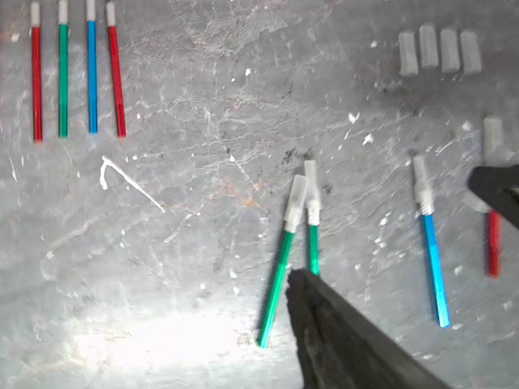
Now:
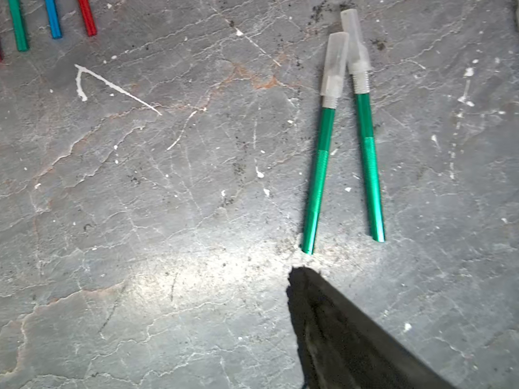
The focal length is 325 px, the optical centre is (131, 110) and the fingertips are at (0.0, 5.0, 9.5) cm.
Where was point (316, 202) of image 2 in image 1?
[272, 305]
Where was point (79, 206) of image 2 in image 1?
[83, 280]
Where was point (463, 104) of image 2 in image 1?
[377, 245]
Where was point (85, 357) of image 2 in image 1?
out of view
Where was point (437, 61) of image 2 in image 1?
[363, 209]
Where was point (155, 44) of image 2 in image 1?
[169, 154]
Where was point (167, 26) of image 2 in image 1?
[180, 142]
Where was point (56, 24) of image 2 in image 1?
[94, 122]
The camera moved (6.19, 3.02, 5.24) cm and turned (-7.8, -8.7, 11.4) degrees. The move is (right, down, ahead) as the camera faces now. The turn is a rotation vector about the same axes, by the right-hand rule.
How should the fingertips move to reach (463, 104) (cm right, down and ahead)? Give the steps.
Same point in image 1: (377, 245)
Lens distortion: small, but non-square pixels can throw off triangulation
Depth ≈ 22.1 cm
Right of the camera = (x - centre x) * depth / focal length = (463 - 131) * 22.1 / 325 = 22.6 cm
Down from the camera = (y - centre y) * depth / focal length = (104 - 110) * 22.1 / 325 = -0.4 cm
Offset = (right, down, depth) - fingertips = (22.6, -0.4, 22.1) - (0.0, 5.0, 9.5) = (22.6, -5.4, 12.6) cm
Is that point where the fingertips would close? no
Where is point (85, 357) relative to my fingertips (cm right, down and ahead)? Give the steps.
Same point in image 1: out of view, so can't triangulate
Depth ≈ 23.4 cm
Right of the camera ≈ -3.4 cm
Down from the camera ≈ 16.7 cm
Offset = (right, down, depth) - fingertips = (-3.4, 16.7, 23.4) - (0.0, 5.0, 9.5) = (-3.4, 11.7, 13.9) cm
Is that point where the fingertips would close? no
